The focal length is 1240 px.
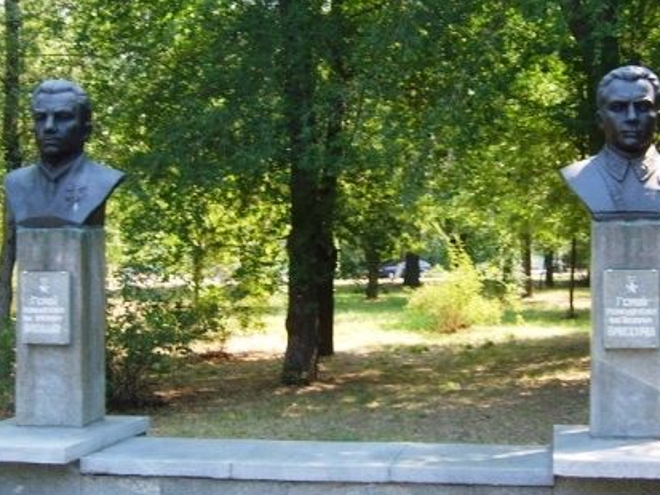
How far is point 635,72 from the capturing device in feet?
26.2

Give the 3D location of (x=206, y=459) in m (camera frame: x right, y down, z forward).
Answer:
(-0.78, 1.34, 7.91)

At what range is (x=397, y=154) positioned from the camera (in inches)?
502

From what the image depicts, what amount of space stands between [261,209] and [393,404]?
412 centimetres

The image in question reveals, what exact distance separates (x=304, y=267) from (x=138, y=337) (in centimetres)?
276

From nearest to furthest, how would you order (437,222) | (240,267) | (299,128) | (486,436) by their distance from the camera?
(486,436) → (299,128) → (240,267) → (437,222)

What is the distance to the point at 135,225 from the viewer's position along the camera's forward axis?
49.0ft

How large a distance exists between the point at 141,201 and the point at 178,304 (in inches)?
53.8

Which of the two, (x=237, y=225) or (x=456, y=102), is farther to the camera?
(x=237, y=225)

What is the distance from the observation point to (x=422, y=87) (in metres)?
13.6

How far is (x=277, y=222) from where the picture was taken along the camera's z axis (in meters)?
17.4

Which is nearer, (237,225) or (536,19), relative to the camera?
(536,19)

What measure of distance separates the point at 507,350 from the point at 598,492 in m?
13.9

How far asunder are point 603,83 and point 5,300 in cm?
1198

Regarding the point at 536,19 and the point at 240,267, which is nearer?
the point at 536,19

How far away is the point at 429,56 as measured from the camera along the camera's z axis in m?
12.8

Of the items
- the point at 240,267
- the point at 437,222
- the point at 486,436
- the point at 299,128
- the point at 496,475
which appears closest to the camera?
the point at 496,475

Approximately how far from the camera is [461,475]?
748 cm

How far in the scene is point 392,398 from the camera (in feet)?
49.3

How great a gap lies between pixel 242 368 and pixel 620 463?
1258 cm

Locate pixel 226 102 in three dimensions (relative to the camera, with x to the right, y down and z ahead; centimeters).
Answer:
(-117, -163, 1400)

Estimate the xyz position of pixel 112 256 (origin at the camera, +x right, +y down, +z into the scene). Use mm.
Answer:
(-3764, 150, 21644)

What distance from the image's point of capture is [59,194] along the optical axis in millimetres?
8622
